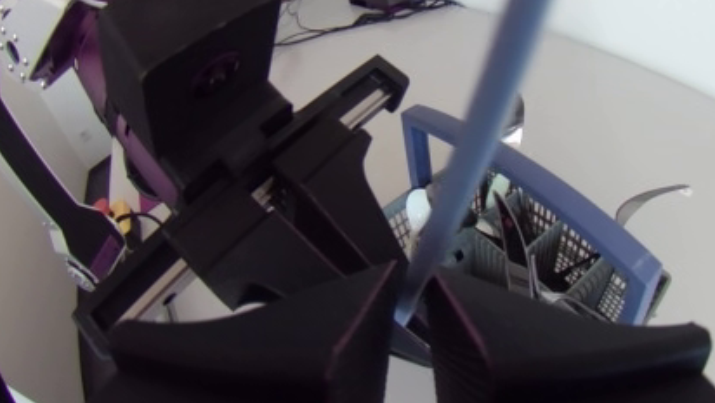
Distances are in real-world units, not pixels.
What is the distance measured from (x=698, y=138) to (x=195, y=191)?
2.126ft

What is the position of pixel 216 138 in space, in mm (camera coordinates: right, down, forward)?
(-45, -19, 118)

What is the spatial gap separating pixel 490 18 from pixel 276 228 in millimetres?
937

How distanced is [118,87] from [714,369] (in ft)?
1.55

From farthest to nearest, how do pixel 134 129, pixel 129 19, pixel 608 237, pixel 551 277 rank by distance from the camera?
pixel 551 277
pixel 608 237
pixel 134 129
pixel 129 19

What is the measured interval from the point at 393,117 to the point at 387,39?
13.63 inches

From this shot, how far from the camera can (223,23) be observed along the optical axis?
0.08 meters

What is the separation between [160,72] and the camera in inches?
3.09

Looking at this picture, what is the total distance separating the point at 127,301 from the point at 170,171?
4.8 cm

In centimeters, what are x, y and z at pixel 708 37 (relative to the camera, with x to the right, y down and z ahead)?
(58.4, -26.9, 42.2)

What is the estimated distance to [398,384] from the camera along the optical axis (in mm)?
349

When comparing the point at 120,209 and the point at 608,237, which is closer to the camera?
the point at 608,237

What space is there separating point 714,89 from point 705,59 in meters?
0.06

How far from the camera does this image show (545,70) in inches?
25.30

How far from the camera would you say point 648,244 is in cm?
35.8

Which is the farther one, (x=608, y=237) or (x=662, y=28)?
(x=662, y=28)

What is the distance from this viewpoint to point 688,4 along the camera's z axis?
1.396 feet

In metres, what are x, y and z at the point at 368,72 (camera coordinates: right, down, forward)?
(0.004, -0.055, 0.163)

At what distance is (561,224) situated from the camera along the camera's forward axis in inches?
11.81

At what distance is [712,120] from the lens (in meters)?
0.44

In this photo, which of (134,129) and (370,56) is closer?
(134,129)

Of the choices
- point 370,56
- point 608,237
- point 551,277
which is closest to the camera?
point 608,237

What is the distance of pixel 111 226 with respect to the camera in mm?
414
